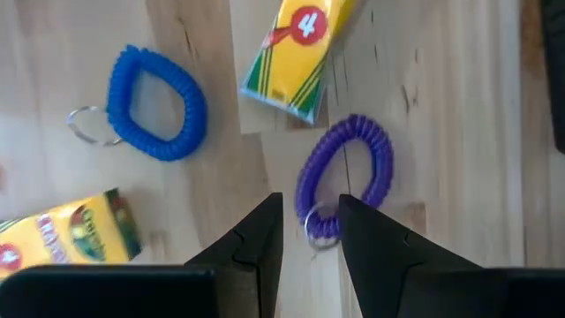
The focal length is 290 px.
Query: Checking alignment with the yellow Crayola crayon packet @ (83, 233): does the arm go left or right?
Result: It's left for the yellow Crayola crayon packet @ (83, 233).
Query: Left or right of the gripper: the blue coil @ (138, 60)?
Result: For the blue coil @ (138, 60), it's left.
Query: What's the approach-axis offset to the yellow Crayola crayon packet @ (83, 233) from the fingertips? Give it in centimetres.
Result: About 2.3 centimetres.
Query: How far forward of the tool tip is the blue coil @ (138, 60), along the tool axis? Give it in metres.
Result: The blue coil @ (138, 60) is 0.051 metres ahead.
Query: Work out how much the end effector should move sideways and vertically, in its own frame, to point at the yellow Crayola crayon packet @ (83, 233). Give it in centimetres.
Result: Aligning the claw with the yellow Crayola crayon packet @ (83, 233) in gripper coordinates takes 11.0 centimetres to the left and 2.6 centimetres down.
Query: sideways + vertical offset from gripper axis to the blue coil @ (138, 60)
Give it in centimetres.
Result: To center the blue coil @ (138, 60) on the tool axis, the gripper moves 8.2 centimetres to the left and 5.4 centimetres up.
